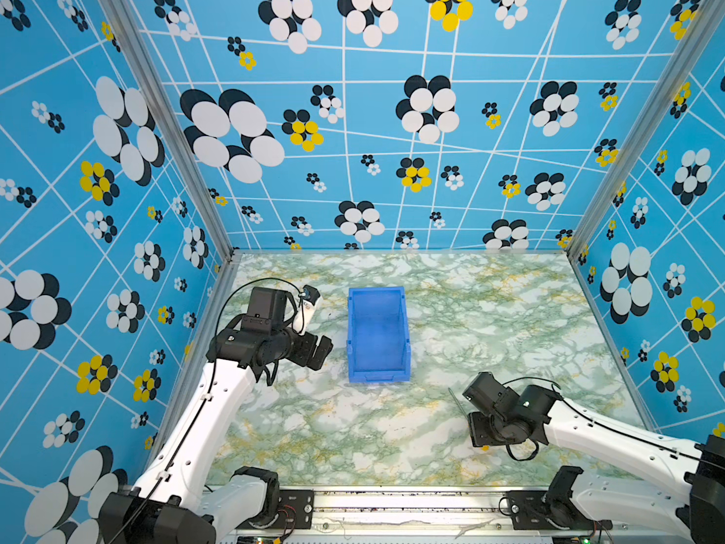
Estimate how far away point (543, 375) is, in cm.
94.2
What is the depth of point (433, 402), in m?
0.898
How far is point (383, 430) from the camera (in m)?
0.859
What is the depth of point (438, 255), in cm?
122.1
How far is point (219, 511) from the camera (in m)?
0.504
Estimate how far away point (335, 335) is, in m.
1.024
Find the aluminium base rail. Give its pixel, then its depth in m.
(358, 525), 0.735 m
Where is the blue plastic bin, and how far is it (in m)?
(377, 331), 1.027 m
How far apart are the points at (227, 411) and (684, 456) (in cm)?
57.7
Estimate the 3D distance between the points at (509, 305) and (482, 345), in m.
0.175
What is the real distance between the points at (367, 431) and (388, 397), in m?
0.098
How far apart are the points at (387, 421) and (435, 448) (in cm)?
12.5
